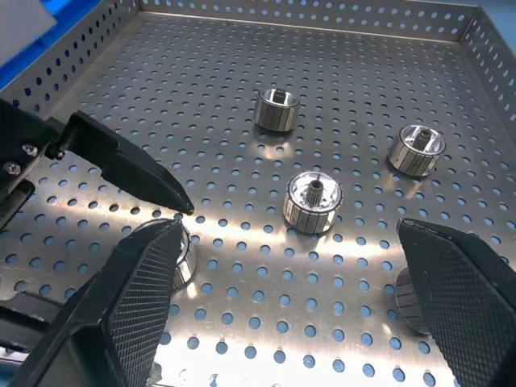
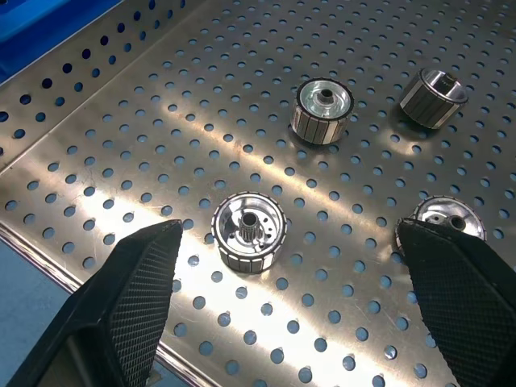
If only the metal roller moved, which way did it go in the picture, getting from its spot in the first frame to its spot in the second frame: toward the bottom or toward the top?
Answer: toward the top
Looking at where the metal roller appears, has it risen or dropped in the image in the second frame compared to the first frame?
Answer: risen
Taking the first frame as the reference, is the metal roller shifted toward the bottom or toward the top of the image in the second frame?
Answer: toward the top
